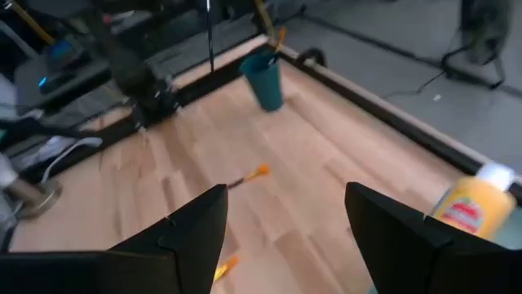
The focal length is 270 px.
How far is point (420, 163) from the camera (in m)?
0.399
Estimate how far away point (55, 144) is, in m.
0.681
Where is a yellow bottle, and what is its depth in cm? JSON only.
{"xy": [475, 207], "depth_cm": 24.5}
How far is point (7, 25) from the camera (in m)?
2.028
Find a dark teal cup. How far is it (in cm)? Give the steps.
Pixel: (262, 77)
Edges: (252, 55), (281, 106)
Size in pixels = sqrt((281 - 252)**2 + (106 - 55)**2) = 59 px
Physical size ~ 12.3 cm
Distance from the camera = focal length * physical size / size in pixels = 270 * 12.3 / 59 = 56.3 cm
